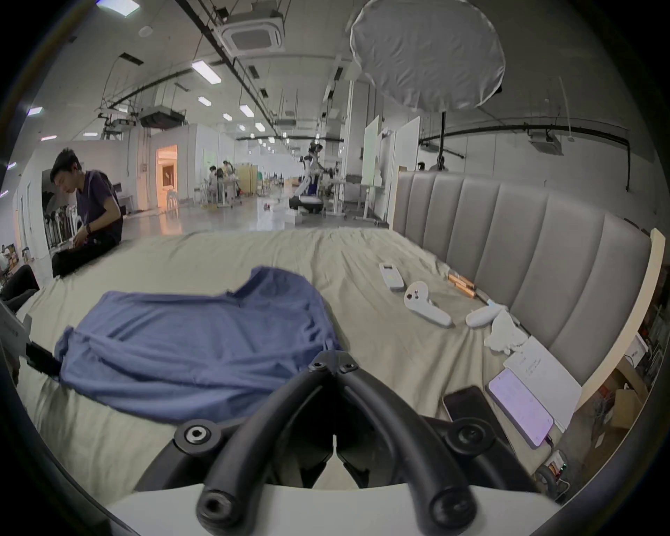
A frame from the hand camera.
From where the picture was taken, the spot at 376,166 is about 3.4 meters away.
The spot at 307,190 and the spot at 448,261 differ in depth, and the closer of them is the spot at 448,261.
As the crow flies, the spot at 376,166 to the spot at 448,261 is 3.4 meters.
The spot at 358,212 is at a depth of 4.6 meters.
